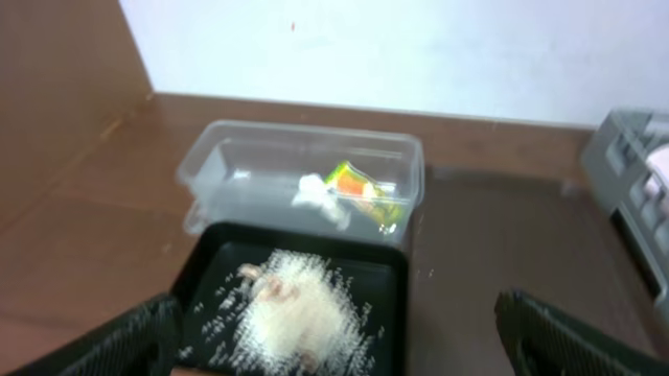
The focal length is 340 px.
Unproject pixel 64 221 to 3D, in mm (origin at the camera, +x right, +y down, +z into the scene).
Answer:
(-413, 51, 510)

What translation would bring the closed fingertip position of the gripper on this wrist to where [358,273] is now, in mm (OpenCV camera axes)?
(29, 78, 356)

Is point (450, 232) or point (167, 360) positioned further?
point (450, 232)

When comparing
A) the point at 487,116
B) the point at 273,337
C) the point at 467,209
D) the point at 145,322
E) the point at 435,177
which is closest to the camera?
the point at 145,322

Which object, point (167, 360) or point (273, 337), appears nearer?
point (167, 360)

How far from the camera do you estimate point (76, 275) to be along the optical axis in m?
0.447

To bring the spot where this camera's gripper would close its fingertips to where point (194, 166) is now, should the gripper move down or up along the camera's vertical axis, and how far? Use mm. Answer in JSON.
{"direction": "up", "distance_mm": 65}

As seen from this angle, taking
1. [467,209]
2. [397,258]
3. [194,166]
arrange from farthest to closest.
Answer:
[467,209]
[194,166]
[397,258]

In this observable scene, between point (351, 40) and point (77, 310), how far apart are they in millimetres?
610

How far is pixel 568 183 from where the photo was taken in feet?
1.891

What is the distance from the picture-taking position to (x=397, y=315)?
1.327 feet

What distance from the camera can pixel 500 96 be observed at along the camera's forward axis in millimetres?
691

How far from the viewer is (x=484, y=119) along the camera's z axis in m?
0.726

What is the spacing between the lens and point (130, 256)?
18.43 inches

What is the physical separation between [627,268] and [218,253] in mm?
557

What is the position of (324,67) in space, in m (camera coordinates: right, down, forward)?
(-0.025, -0.252, 0.706)

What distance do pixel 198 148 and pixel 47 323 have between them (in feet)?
0.910

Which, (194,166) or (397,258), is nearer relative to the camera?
(397,258)

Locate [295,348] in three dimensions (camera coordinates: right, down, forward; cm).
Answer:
(-4.7, 18.0, 38.1)

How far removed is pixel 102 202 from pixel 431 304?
51.9 cm

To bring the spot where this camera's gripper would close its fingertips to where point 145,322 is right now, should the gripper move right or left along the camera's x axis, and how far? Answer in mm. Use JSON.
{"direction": "left", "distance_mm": 44}

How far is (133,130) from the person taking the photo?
689 millimetres

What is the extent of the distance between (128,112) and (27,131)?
21.7 cm

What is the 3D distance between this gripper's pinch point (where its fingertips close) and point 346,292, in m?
0.349

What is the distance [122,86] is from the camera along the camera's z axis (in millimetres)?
715

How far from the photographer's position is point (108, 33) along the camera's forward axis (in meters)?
0.662

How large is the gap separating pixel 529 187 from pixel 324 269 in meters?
0.376
